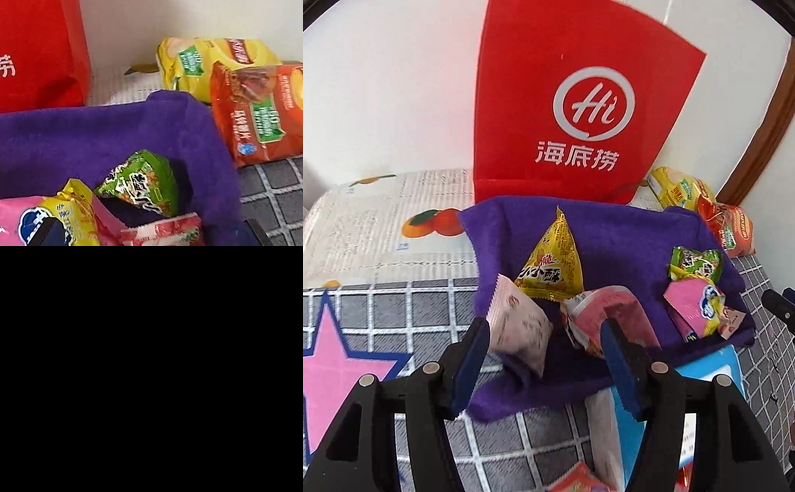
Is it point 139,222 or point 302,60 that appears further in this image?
point 302,60

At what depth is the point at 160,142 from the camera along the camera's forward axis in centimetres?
27.4

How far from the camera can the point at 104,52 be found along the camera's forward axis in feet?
1.342

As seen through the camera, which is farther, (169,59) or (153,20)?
(153,20)

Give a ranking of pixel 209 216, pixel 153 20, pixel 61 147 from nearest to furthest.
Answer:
1. pixel 209 216
2. pixel 61 147
3. pixel 153 20

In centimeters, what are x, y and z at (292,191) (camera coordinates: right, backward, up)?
(13.8, -24.0, -6.4)

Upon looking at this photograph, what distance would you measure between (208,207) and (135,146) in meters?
0.105

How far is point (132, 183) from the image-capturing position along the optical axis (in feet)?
0.702

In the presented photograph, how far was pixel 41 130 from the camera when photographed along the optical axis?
0.287m

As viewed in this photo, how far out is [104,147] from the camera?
28.2 cm

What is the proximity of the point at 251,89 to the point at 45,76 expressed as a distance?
0.215m

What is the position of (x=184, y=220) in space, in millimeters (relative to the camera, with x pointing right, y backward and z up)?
(26, -207, -76)

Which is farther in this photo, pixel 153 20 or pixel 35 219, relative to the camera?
pixel 153 20

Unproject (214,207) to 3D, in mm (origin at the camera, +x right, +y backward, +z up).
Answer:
(47, -198, -63)

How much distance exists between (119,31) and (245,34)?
0.665ft

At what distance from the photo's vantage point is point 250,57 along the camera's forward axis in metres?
0.337

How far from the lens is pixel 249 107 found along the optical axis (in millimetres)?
261

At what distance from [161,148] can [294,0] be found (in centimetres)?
34.2

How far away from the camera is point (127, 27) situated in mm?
389

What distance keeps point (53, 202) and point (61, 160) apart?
0.112m

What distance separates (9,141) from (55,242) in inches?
8.97

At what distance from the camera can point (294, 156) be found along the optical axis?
0.271 meters

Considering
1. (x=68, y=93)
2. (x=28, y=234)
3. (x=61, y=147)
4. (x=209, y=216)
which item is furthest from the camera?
(x=68, y=93)
